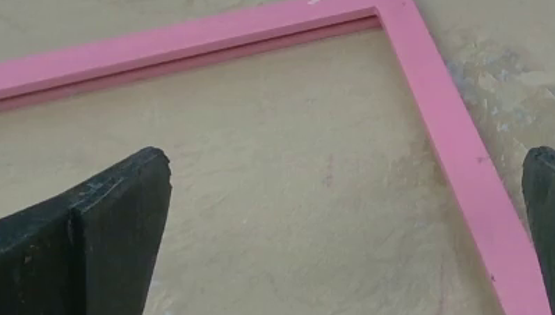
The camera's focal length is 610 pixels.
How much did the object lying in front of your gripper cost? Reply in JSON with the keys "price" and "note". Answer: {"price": null, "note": "I can't tell what it cost from a photo."}
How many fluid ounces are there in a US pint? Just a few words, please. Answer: 16 US fluid ounces
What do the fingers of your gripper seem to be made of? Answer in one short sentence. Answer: They look like they're made of rubber or plastic.
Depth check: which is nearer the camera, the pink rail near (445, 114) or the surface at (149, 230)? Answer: the surface at (149, 230)
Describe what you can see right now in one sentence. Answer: I see a corner of a pink frame lying on a mottled beige surface, with the dark fingers of my gripper at the left and right edges.
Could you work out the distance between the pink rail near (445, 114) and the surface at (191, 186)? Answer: about 122 mm
